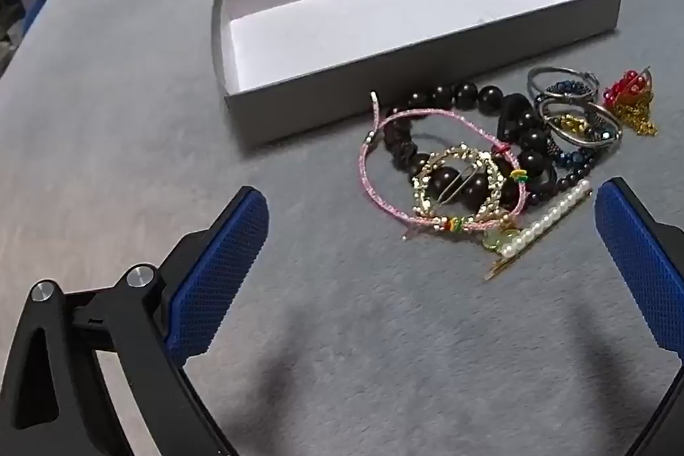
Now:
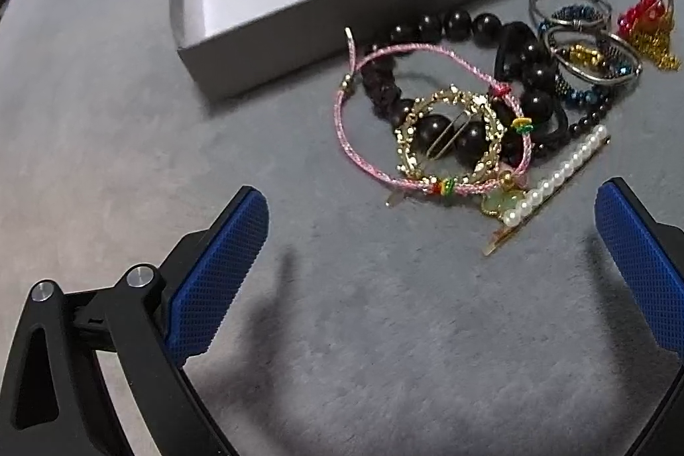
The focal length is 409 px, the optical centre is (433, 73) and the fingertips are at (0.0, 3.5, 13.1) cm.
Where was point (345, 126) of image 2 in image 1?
[368, 174]
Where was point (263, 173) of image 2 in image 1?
[293, 210]
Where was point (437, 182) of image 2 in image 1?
[447, 220]
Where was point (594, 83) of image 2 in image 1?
[580, 145]
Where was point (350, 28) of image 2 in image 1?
[376, 93]
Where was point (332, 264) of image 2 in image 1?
[354, 285]
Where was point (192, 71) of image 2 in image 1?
[229, 118]
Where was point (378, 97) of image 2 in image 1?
[397, 152]
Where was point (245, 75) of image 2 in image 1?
[280, 126]
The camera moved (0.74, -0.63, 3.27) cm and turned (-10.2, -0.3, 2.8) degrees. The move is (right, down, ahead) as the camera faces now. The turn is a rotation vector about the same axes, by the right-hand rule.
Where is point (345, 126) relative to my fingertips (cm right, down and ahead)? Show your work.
In image 1: (368, 174)
Lens distortion: small
Corrected for the turn = (368, 174) rotated by (10.2, 0.3, -2.8) degrees = (375, 102)
Shift in x = 375 − 345 = 30 px
Pixels from centre = 375 − 433 = -58 px
Depth = (focal length × move right − pixels from centre × move ahead) ÷ shift = (409 × 0.74 − (-58) × 3.27) ÷ 30 = (302.66 − (-189.66)) ÷ 30 = 492.32 ÷ 30 = 16.4 cm
Right of the camera = (x − centre x) × depth ÷ focal length = (345 − 433) × 16.4 ÷ 409 = -3.5 cm
Down from the camera = (y − centre y) × depth ÷ focal length = (126 − 73) × 16.4 ÷ 409 = 2.1 cm
From the fingertips = (right, down, depth) − fingertips = (-3.5, 2.1, 16.4) − (0.0, 3.5, 13.1) = (-3.5, -1.4, 3.3) cm
Between the fingers? no
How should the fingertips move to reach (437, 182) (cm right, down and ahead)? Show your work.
In image 1: (447, 220)
Lens distortion: too large to triangulate
Depth by eye ≈ 13.7 cm
Right of the camera = (x − centre x) × depth ÷ focal length = (437 − 433) × 13.7 ÷ 409 = 0.1 cm
Down from the camera = (y − centre y) × depth ÷ focal length = (182 − 73) × 13.7 ÷ 409 = 3.7 cm
From the fingertips = (right, down, depth) − fingertips = (0.1, 3.7, 13.7) − (0.0, 3.5, 13.1) = (0.1, 0.2, 0.6) cm
Between the fingers? maybe
